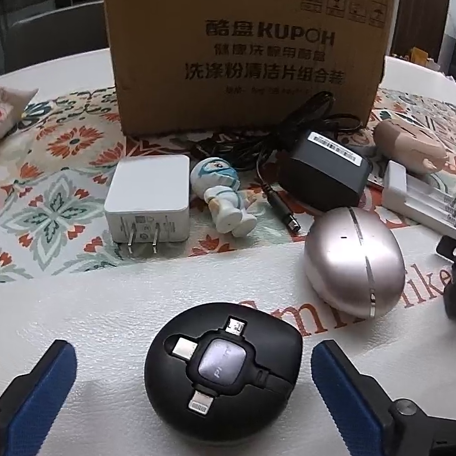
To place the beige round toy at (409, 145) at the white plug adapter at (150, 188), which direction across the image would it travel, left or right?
left

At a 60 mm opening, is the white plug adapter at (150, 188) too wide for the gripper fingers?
nope

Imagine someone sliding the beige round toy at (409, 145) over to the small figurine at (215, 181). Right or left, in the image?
left

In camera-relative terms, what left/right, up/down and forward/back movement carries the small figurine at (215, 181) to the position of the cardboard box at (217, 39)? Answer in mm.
5 mm right, 109 mm up and 12 mm forward

